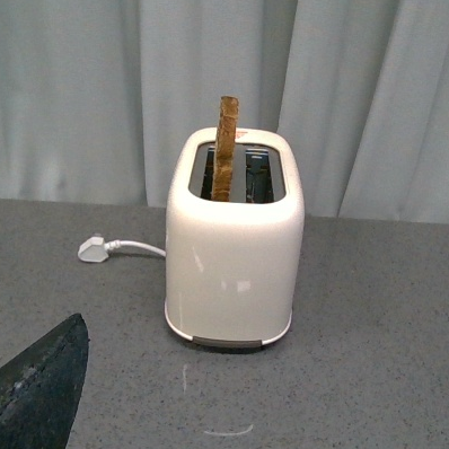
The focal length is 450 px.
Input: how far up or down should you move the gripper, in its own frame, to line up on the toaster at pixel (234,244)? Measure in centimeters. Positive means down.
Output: 12.3
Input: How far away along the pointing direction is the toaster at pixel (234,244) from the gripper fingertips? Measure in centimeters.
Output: 25.8
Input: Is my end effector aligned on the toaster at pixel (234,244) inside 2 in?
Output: no
